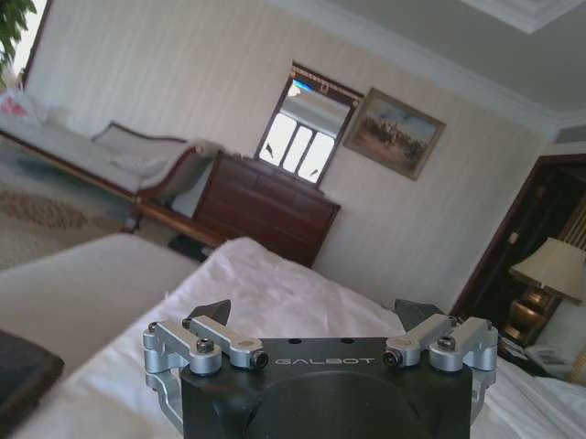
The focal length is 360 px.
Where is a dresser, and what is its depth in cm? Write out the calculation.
Position in the image: (249, 198)
Edge pixels: (207, 184), (325, 236)
Apparent size = sqrt((325 - 207)^2 + (236 - 184)^2) = 129 px
True size ≈ 112.3 cm
Depth = focal length * true size / apparent size = 360 * 112.3 / 129 = 313.4 cm
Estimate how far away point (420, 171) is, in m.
3.504
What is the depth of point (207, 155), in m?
2.942
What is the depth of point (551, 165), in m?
3.213
